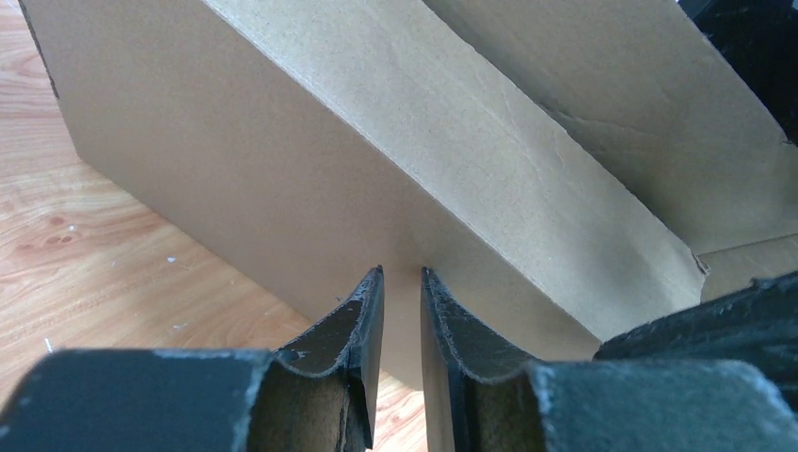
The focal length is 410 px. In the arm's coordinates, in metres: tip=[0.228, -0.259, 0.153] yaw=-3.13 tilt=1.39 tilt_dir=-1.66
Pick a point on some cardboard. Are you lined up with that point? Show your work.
Cardboard: at (317, 131)
Going straight down, the gripper lands at: (402, 277)
Gap right in the picture ≈ -0.047 m
Gap up in the picture ≈ 0.026 m
Picture right, in the arm's axes = (cos(yaw), sin(yaw)) = (cos(-3.13), sin(-3.13)) = (-1.000, -0.012)
Picture up, in the arm's axes = (-sin(yaw), cos(yaw)) = (0.012, -1.000)
Move = gap right * picture right + gap up * picture up = -0.047 * (-1.000, -0.012) + 0.026 * (0.012, -1.000) = (0.047, -0.025) m
Goal = tip + move = (0.228, -0.259) + (0.047, -0.025) = (0.275, -0.284) m
Distance to move = sqrt(0.047^2 + (-0.025)^2) = 0.053 m
Lined up (within 0.02 m)? 0.053 >= 0.02, so no
